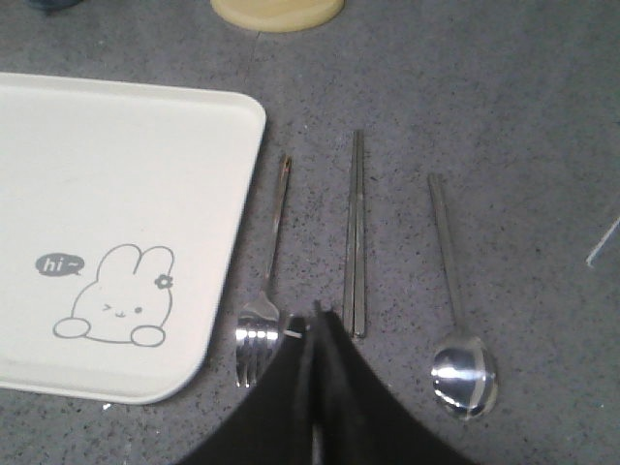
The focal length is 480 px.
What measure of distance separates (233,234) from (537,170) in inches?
9.48

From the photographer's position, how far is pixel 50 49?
0.471 metres

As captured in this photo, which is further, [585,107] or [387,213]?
[585,107]

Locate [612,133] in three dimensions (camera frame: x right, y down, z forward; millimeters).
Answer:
(256, -74, 403)

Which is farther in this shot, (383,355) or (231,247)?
(231,247)

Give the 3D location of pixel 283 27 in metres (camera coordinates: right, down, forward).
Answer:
(-0.024, -0.199, 0.493)

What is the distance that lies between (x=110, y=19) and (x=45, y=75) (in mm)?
106

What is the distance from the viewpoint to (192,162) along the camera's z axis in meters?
0.377

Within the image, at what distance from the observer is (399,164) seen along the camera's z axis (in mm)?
378

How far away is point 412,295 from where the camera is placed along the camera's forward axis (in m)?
0.306

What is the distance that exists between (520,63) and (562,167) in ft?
0.461

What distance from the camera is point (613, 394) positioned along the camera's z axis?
26.9 cm

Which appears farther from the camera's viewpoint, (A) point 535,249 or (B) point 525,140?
(B) point 525,140

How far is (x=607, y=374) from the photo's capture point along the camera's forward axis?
0.276 meters

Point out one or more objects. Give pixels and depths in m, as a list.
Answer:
- spoon (457, 310): 0.297 m
- fork (263, 281): 0.310 m

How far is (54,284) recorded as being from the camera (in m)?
0.308

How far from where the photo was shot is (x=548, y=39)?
0.493m

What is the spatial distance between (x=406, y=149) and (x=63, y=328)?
27.7cm
